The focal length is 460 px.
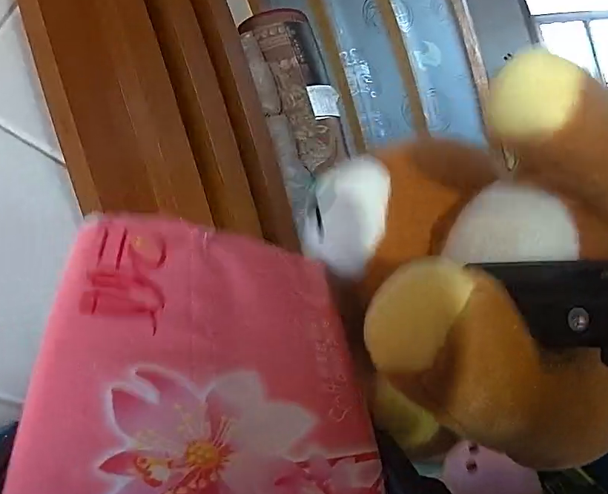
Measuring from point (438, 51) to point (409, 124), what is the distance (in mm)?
253

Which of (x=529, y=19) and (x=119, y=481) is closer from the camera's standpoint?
(x=119, y=481)

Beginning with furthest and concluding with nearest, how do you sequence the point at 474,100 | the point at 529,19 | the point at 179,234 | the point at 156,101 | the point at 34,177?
the point at 529,19
the point at 474,100
the point at 156,101
the point at 34,177
the point at 179,234

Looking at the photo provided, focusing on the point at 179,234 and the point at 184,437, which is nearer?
the point at 184,437

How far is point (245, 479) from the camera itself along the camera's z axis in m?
0.084

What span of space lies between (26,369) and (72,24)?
58.3 centimetres

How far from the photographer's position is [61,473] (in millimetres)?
69

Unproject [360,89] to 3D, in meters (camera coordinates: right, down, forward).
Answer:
(0.198, -0.500, 1.393)

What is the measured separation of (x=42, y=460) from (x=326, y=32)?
4.735 feet

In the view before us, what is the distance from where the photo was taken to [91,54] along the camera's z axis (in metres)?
0.652

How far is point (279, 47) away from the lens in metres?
1.138

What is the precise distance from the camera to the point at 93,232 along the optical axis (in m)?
0.117

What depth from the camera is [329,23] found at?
131.8 centimetres

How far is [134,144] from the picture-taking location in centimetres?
72.4

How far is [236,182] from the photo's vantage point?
2.927 ft

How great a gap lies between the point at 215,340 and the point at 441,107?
1.353m

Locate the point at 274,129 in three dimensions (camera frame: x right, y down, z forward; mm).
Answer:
(-64, -293, 1113)
